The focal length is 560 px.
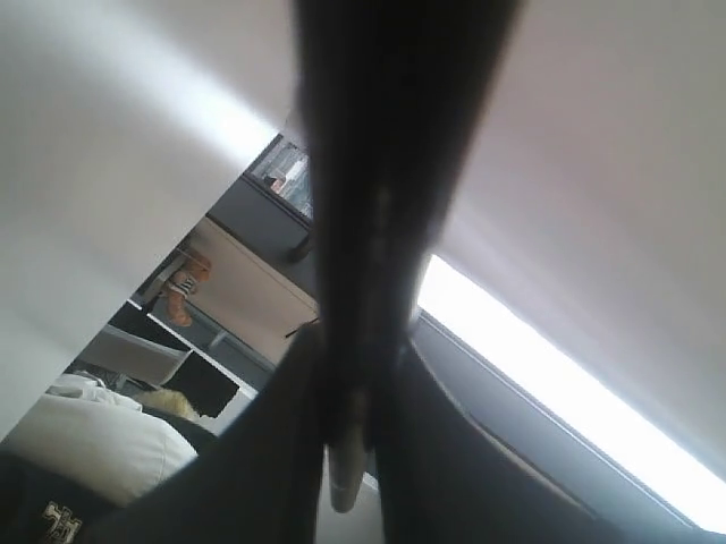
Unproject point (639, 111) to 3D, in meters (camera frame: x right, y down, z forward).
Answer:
(0.175, -0.085, 0.355)

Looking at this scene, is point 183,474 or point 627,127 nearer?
point 183,474

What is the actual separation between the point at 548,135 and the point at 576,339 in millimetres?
354

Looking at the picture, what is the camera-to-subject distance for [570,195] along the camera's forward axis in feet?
1.516

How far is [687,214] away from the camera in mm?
401

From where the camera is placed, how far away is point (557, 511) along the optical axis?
0.202 ft

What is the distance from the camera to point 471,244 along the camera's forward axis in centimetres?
64.3

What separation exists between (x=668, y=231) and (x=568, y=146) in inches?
3.98

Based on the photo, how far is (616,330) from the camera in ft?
2.004

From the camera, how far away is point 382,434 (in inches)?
3.80

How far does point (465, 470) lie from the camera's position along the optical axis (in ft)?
0.230

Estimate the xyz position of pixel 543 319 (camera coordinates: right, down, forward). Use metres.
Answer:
(0.225, 0.090, 0.693)

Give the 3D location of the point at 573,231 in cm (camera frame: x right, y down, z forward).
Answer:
(18.9, -1.3, 50.3)

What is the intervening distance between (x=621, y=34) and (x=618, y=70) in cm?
2.6

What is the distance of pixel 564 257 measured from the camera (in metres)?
0.549

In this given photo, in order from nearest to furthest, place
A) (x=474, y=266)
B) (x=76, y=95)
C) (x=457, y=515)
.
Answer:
(x=457, y=515) → (x=76, y=95) → (x=474, y=266)

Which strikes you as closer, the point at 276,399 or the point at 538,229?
the point at 276,399

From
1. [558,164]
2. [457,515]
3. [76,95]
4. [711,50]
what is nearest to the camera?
[457,515]

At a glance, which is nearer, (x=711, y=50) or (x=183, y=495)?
(x=183, y=495)

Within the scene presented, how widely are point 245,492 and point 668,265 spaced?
1.556 feet

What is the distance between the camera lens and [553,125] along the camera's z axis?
0.408 metres

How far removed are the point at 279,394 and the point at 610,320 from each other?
22.98 inches

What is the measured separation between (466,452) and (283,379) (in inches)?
1.30
